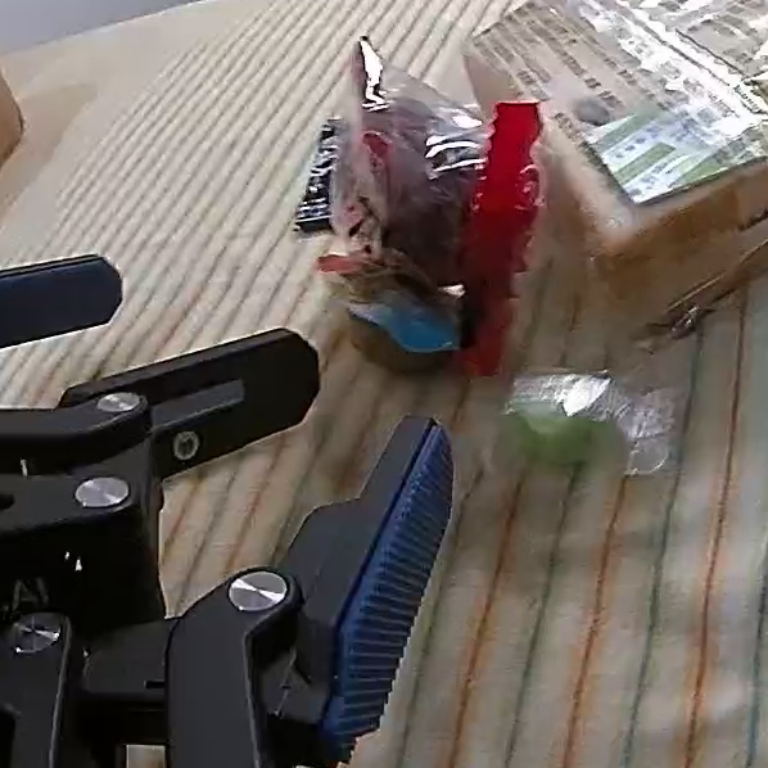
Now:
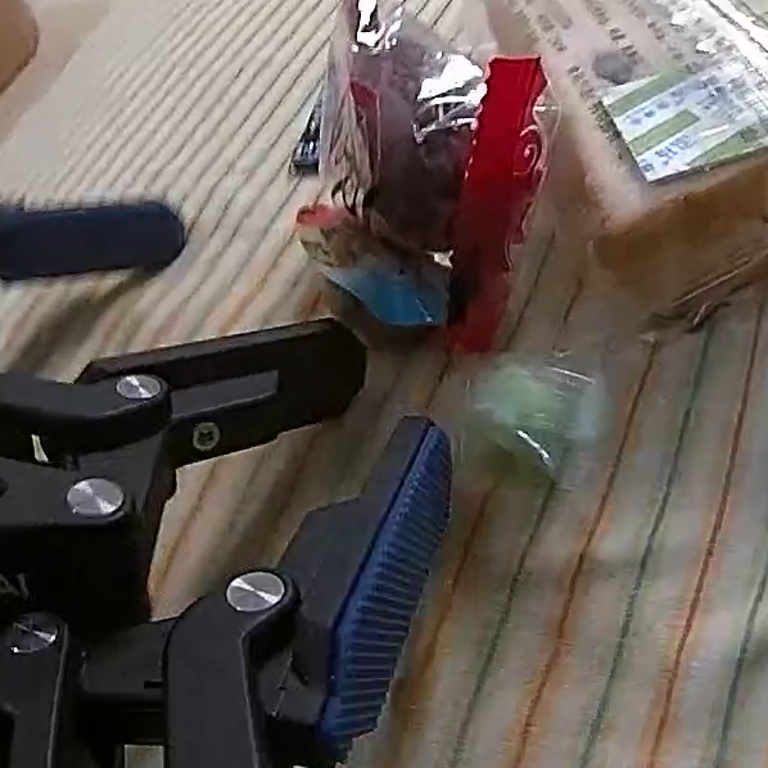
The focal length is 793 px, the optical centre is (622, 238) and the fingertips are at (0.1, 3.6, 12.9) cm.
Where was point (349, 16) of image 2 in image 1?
[357, 77]
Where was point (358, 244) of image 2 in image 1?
[378, 283]
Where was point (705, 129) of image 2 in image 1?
[680, 155]
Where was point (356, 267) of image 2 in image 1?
[379, 303]
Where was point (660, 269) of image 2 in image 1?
[650, 283]
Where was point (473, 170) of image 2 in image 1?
[480, 206]
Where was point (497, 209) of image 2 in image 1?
[501, 243]
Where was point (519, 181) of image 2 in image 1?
[520, 216]
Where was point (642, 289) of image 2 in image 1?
[635, 302]
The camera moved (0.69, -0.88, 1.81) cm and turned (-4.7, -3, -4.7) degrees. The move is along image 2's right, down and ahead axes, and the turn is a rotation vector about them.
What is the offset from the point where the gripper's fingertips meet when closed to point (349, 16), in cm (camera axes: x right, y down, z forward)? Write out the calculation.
Same point in image 1: (357, 77)
Lens distortion: large, but it mostly cancels out here
With the camera's turn undone = (357, 77) rotated by (4.7, 3, 4.7) degrees = (414, -9)
Disparity in x = 414 - 349 = 65 px
Pixels from centre = 414 - 622 = -208 px
Depth = (focal length * move right - pixels from centre * move ahead) / disparity = (793 * 0.69 - (-208) * 1.81) / 65 = (547.17 - (-376.48)) / 65 = 923.65 / 65 = 14.2 cm
Right of the camera: about -5.2 cm
Down from the camera: about -4.3 cm
Offset = (right, down, depth) - fingertips = (-5.2, -4.3, 14.2) - (0.1, 3.6, 12.9) = (-5.3, -7.9, 1.3) cm
Between the fingers? no
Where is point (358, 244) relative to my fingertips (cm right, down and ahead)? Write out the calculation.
Same point in image 1: (378, 283)
Lens distortion: small
With the camera's turn undone = (378, 283) rotated by (4.7, 3, 4.7) degrees = (423, 200)
Disparity in x = 423 - 358 = 65 px
Pixels from centre = 423 - 622 = -199 px
Depth = (focal length * move right - pixels from centre * move ahead) / disparity = (793 * 0.69 - (-199) * 1.81) / 65 = (547.17 - (-360.19)) / 65 = 907.36 / 65 = 14.0 cm
Right of the camera = (x - centre x) * depth / focal length = (358 - 622) * 14.0 / 793 = -4.7 cm
Down from the camera = (y - centre y) * depth / focal length = (244 - 238) * 14.0 / 793 = 0.1 cm
Offset = (right, down, depth) - fingertips = (-4.7, 0.1, 14.0) - (0.1, 3.6, 12.9) = (-4.8, -3.5, 1.1) cm
Between the fingers? no
